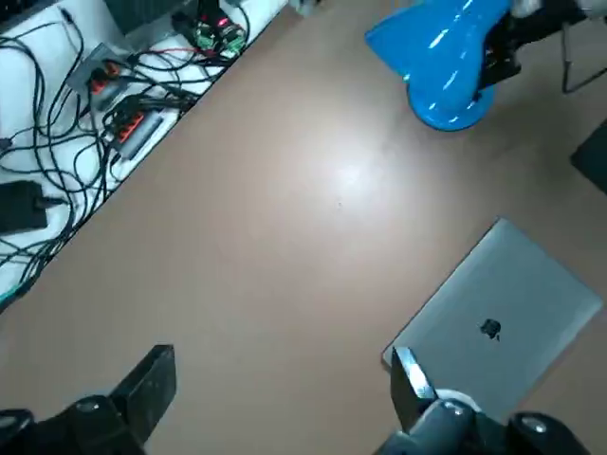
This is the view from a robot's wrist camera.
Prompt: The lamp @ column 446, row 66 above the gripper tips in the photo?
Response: yes

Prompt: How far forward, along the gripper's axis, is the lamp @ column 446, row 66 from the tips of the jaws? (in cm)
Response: 16.9 cm

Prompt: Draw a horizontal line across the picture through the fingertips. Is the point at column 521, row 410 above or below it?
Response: below

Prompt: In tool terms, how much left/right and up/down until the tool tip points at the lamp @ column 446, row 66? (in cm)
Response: right: 12.1 cm and up: 16.7 cm

